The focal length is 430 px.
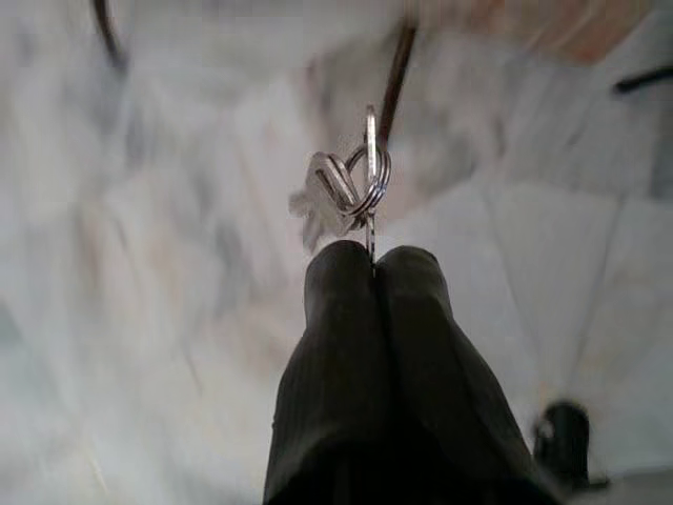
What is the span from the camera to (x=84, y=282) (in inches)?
26.63

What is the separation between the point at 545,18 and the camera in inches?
16.41

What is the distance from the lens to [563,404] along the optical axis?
0.632 metres

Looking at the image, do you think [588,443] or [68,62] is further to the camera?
[68,62]

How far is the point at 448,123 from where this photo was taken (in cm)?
71.6

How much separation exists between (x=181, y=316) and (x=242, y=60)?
0.480m

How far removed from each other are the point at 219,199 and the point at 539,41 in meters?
0.499

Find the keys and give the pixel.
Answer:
[347,189]

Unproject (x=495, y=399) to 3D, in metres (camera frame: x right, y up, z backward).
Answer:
(0.023, -0.022, -0.064)

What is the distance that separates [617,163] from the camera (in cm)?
75.8

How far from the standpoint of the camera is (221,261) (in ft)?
2.203

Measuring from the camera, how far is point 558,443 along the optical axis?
610mm

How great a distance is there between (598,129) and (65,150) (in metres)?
0.983

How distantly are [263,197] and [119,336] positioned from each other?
31.3 centimetres

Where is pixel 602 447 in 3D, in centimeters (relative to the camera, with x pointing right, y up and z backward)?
(38.0, -28.6, -62.8)

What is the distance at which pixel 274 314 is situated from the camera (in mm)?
657

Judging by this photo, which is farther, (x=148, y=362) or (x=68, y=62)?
(x=68, y=62)
